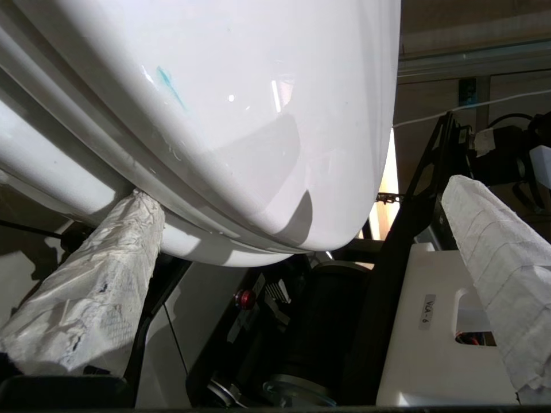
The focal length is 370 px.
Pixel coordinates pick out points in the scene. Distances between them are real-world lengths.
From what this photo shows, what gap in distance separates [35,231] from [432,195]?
1.701ft

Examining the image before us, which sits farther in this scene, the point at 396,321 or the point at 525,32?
the point at 525,32

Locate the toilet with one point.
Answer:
[224,114]

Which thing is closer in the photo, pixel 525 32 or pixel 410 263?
pixel 410 263

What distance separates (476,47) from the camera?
3.183 ft

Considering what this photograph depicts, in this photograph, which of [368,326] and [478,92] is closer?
[368,326]

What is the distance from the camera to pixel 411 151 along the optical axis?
45.00 inches

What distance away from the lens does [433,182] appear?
0.485 metres

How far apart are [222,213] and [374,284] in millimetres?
319

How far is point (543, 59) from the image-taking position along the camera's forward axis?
0.922 m

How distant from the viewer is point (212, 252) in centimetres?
15.8

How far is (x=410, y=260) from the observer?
0.406m

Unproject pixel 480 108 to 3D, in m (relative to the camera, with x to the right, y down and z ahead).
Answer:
(0.568, -0.273, 1.040)

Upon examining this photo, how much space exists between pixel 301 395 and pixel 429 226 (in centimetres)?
23.5

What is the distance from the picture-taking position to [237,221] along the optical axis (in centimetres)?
13.2

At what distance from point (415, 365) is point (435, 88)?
3.149ft

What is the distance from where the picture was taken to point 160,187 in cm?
11.3

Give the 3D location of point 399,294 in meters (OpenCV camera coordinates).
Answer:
(0.130, 0.092, 0.391)
